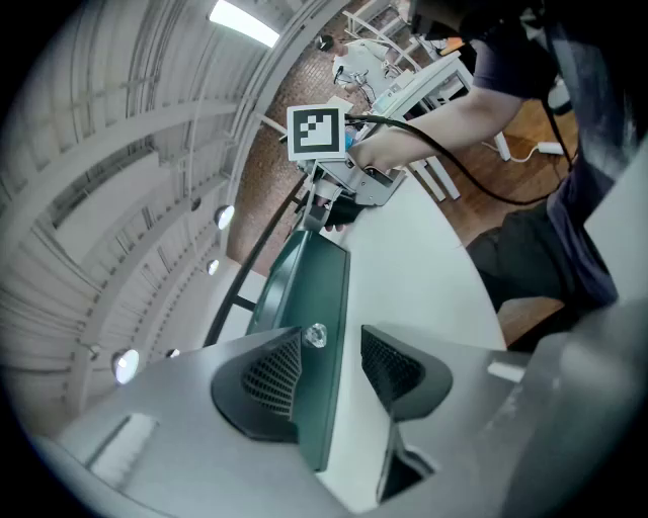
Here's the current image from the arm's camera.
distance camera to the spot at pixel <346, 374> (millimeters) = 127
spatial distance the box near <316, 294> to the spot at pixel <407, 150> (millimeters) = 226
